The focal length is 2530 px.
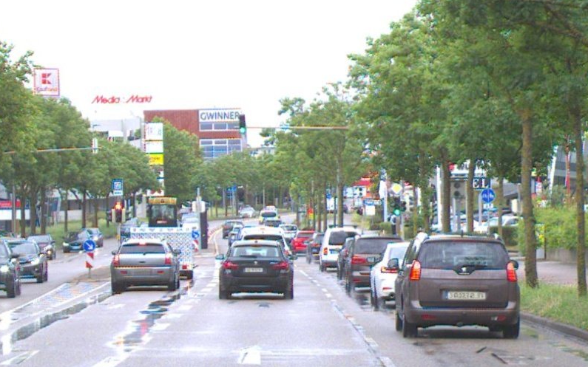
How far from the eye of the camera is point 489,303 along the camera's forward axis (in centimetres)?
3809

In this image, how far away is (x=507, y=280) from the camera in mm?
38018

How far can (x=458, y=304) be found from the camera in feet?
125

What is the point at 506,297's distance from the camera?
37.9 m

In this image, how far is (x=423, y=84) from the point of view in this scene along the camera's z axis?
72472 millimetres

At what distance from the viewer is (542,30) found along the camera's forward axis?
4705cm

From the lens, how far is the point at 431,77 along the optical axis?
233 ft
